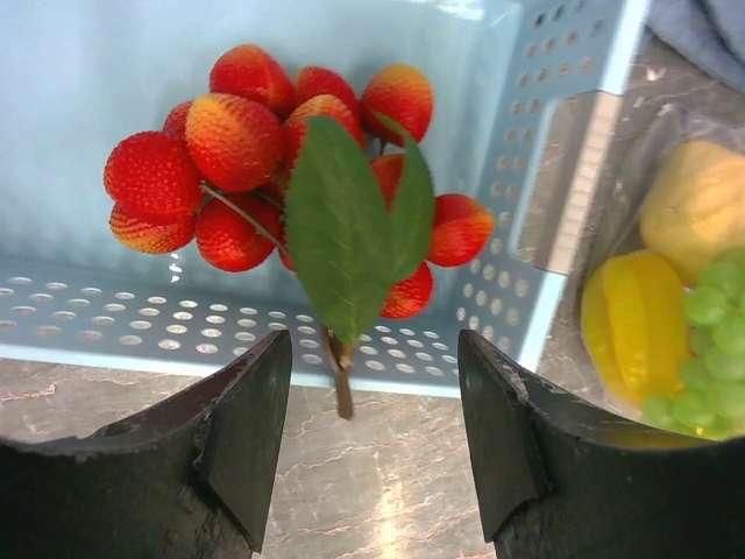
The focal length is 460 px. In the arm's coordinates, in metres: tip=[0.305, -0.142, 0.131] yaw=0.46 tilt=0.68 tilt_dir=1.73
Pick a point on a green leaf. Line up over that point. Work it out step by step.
Green leaf: pixel (338, 216)
Where the gripper would land: (358, 316)
Offset right in the picture ~ -0.007 m
Offset up in the picture ~ 0.038 m
Picture right, in the arm's axes = (cos(yaw), sin(yaw)) = (cos(0.46), sin(0.46)) = (0.896, 0.444)
Picture up, in the arm's axes = (-sin(yaw), cos(yaw)) = (-0.444, 0.896)
Move = offset right * picture right + offset up * picture up = -0.007 * (0.896, 0.444) + 0.038 * (-0.444, 0.896) = (-0.023, 0.031) m
New position = tip + move = (0.305, -0.142) + (-0.023, 0.031) = (0.282, -0.111) m
Length of the move = sqrt((-0.023)**2 + 0.031**2) = 0.039 m
Lined up to begin with (within 0.02 m)? 0.039 >= 0.02, so no
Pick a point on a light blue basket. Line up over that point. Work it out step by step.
Light blue basket: pixel (94, 72)
Where the gripper would land: (358, 316)
Offset right in the picture ~ -0.105 m
Offset up in the picture ~ 0.100 m
Picture right, in the arm's axes = (cos(yaw), sin(yaw)) = (cos(0.46), sin(0.46)) = (0.896, 0.444)
Picture up, in the arm's axes = (-sin(yaw), cos(yaw)) = (-0.444, 0.896)
Move = offset right * picture right + offset up * picture up = -0.105 * (0.896, 0.444) + 0.100 * (-0.444, 0.896) = (-0.138, 0.043) m
New position = tip + move = (0.305, -0.142) + (-0.138, 0.043) = (0.167, -0.099) m
Length of the move = sqrt((-0.138)**2 + 0.043**2) = 0.145 m
Lined up to begin with (within 0.02 m)? 0.145 >= 0.02, so no
